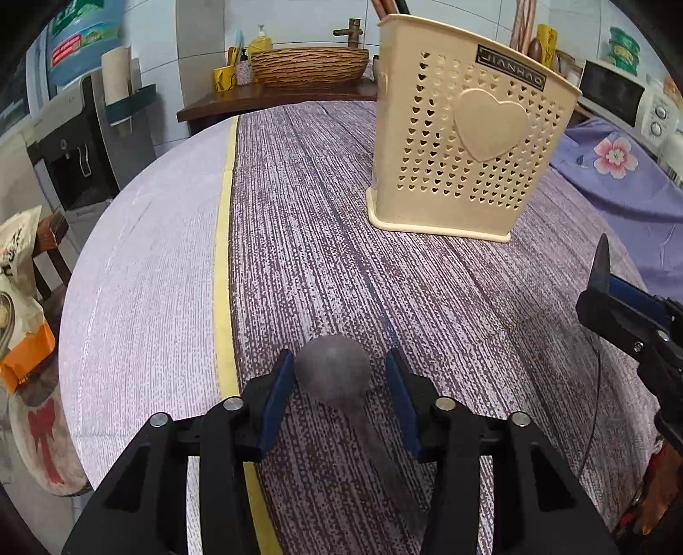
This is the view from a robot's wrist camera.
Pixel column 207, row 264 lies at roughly seventeen centimetres from the camera.
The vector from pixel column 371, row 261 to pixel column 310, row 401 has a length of ten centimetres.
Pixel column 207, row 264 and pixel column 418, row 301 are fourteen centimetres apart.
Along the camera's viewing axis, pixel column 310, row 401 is twelve centimetres out.
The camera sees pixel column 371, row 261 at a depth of seventeen centimetres.
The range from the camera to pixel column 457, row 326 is fifteen centimetres.
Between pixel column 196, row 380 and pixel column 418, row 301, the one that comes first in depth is pixel column 196, row 380.
